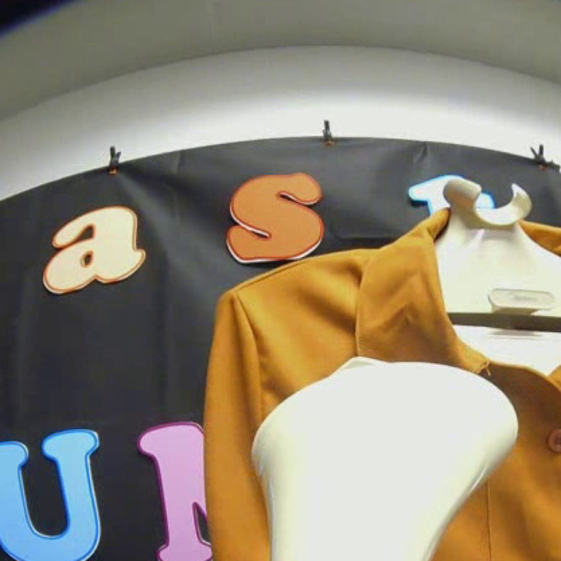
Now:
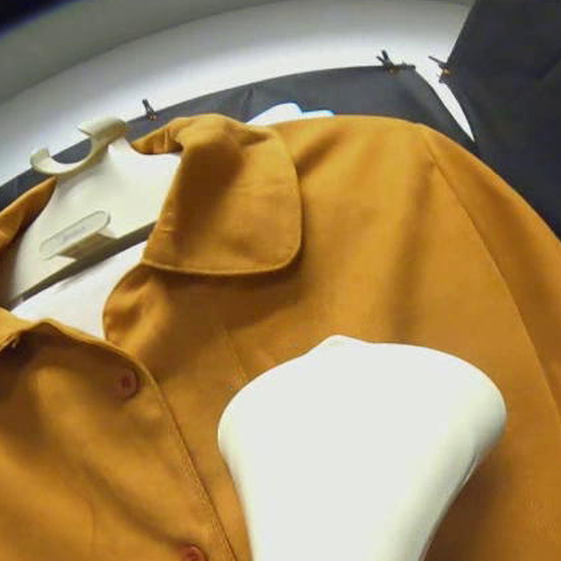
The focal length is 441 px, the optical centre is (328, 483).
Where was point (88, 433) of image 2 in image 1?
[514, 466]
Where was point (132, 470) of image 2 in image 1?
[540, 503]
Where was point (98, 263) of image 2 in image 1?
[525, 330]
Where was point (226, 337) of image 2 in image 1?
out of view
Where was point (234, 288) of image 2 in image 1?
out of view
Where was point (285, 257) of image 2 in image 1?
out of view
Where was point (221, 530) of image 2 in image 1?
out of view
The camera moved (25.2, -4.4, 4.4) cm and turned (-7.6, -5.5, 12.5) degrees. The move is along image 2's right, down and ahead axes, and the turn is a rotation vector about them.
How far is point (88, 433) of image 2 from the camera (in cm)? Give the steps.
Same point in image 1: (514, 466)
Lens distortion: too large to triangulate
Depth ≈ 19.8 cm
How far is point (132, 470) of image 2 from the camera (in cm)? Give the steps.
Same point in image 1: (540, 503)
Lens distortion: too large to triangulate
Depth ≈ 20.0 cm
